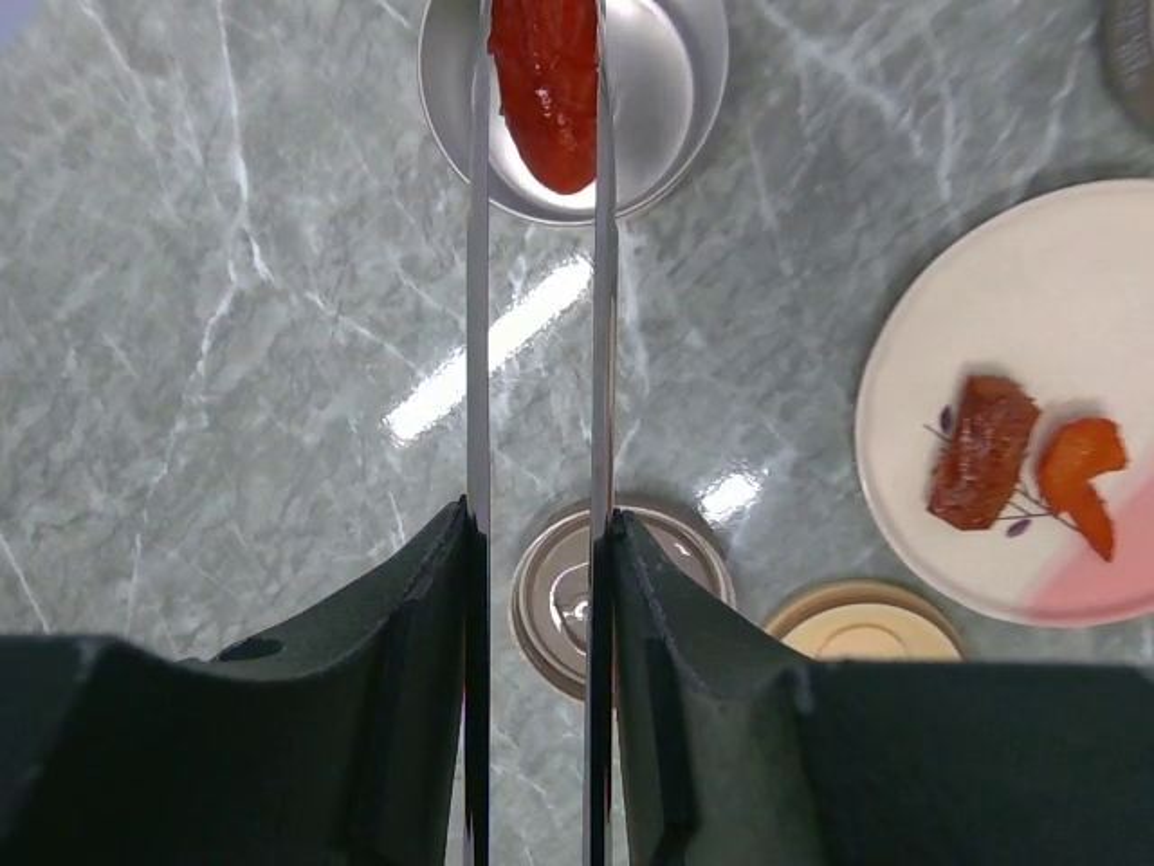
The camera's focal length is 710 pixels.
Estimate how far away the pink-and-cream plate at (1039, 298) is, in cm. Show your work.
Physical span: about 19.4 cm
Edges: (1004, 215), (1004, 617)
Span in pixels = 617 - 215 = 402 px
Depth = focal length * physical span / span in pixels = 710 * 19.4 / 402 = 34.3 cm
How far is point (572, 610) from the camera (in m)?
0.381
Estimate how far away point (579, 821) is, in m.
0.417
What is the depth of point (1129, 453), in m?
0.330
